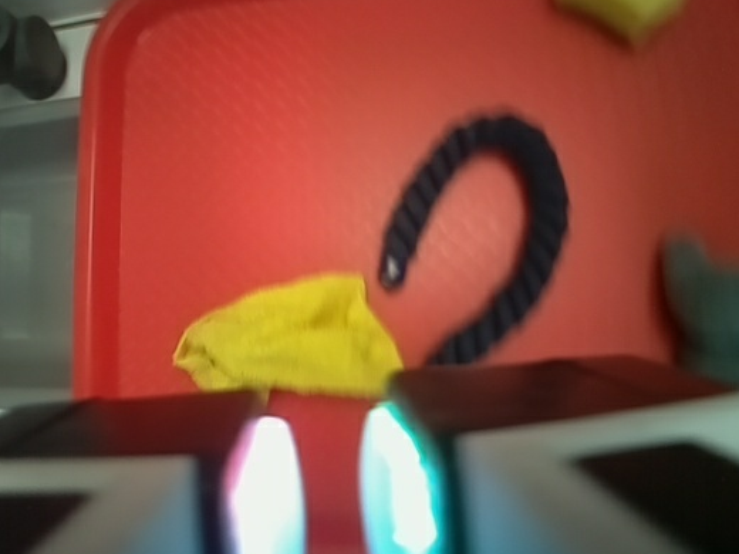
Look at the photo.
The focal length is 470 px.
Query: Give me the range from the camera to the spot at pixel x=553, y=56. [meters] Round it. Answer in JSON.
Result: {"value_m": 0.24}
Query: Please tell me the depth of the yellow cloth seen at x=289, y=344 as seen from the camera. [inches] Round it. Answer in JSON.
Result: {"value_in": 9}
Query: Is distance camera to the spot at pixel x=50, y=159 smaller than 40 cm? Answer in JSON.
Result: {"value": true}
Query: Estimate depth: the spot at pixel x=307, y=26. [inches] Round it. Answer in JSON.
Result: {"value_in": 10}
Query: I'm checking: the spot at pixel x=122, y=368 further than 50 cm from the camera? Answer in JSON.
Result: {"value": false}
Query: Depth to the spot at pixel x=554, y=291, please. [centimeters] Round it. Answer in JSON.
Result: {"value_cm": 23}
